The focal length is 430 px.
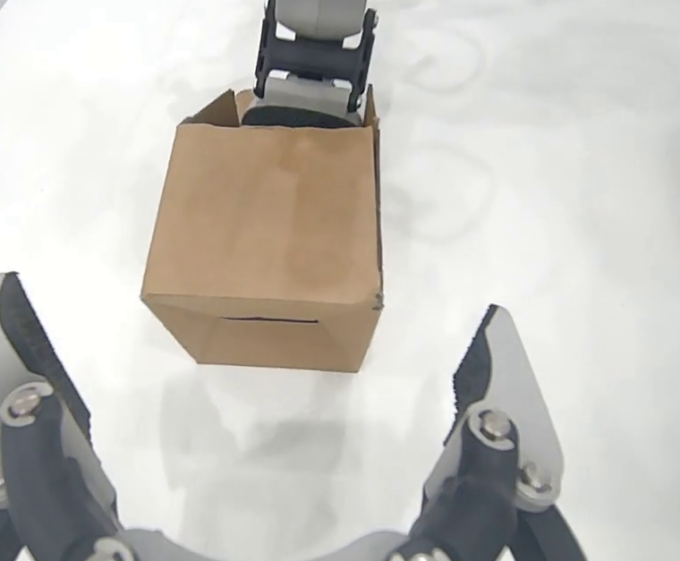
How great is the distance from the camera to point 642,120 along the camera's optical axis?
30.5 centimetres

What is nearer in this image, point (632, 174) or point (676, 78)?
point (632, 174)

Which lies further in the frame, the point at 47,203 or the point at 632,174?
the point at 632,174

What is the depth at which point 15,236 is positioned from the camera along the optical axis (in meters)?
0.233

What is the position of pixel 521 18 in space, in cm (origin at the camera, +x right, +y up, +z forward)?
(13.9, 20.2, 34.9)

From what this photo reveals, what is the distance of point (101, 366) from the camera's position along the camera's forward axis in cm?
20.2

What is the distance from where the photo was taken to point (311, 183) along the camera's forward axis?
161 mm

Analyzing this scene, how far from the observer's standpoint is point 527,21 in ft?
1.140

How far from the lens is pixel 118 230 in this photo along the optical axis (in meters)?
0.240

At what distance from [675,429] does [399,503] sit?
0.133 m

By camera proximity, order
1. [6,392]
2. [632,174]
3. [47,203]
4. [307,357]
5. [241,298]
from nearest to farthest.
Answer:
[6,392] < [241,298] < [307,357] < [47,203] < [632,174]

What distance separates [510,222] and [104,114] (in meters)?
0.277

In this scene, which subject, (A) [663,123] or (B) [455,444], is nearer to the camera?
(B) [455,444]

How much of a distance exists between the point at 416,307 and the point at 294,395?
78 millimetres

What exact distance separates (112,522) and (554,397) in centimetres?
20.5

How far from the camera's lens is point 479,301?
0.774ft

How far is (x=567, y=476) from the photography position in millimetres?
199

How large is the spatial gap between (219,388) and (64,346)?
3.46 inches

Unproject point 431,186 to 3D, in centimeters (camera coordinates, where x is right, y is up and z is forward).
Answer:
(5.4, 5.6, 26.9)

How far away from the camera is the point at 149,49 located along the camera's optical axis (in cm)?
31.4

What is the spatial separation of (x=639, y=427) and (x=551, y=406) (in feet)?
0.130

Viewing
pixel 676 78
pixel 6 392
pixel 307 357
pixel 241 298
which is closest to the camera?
pixel 6 392

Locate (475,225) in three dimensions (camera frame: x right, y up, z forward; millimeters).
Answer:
(76, 31, 258)
